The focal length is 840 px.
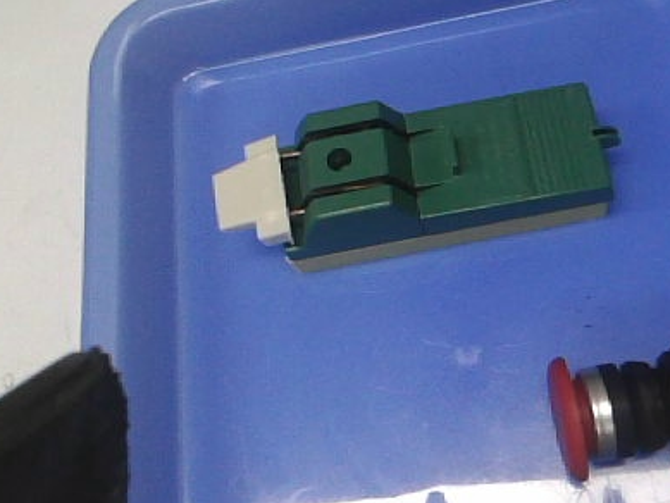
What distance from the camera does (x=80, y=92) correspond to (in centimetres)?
37.7

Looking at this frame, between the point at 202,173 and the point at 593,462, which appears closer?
the point at 593,462

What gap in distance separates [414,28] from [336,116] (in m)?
0.079

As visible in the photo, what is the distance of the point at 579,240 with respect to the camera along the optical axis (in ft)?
0.987

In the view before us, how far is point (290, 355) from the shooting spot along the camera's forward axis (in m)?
0.315

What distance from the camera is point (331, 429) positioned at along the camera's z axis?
0.992ft

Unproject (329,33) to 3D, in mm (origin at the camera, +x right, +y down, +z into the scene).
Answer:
(-2, -90, 348)

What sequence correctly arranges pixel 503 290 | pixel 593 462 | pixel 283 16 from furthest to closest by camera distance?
1. pixel 283 16
2. pixel 503 290
3. pixel 593 462

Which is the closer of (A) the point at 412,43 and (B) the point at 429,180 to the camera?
(B) the point at 429,180

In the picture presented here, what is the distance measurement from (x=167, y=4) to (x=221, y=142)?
0.058m

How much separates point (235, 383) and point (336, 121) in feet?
0.339

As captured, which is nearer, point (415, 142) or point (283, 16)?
point (415, 142)

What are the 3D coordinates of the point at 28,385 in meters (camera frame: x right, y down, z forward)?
(-0.030, 0.013, 0.089)

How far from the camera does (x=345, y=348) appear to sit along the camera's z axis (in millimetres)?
310

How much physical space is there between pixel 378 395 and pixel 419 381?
15mm

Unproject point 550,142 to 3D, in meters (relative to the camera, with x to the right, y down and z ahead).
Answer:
(0.074, -0.038, 0.285)

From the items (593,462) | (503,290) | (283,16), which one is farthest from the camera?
(283,16)

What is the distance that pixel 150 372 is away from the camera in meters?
0.311

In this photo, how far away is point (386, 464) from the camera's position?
11.58 inches

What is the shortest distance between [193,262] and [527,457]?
5.73 inches

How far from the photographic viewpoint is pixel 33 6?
39.8cm

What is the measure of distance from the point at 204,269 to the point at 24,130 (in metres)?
0.110

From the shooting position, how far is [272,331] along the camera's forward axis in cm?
31.9
